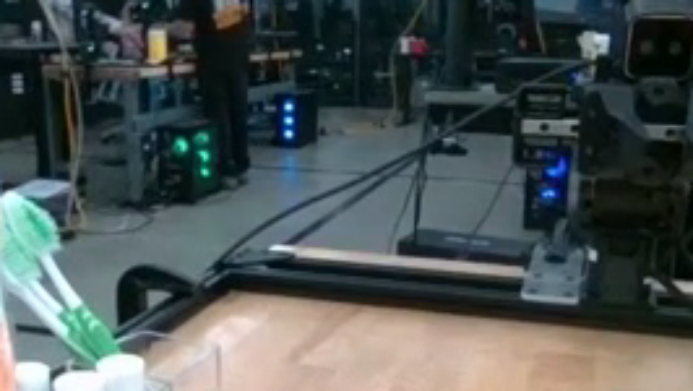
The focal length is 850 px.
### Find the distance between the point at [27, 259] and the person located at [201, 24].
4.68 metres

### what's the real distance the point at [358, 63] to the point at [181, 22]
1.17 metres

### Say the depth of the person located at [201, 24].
4.92 metres

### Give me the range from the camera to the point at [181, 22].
4.98 metres

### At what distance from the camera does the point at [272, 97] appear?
5.41 metres

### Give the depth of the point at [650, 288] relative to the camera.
0.74 metres

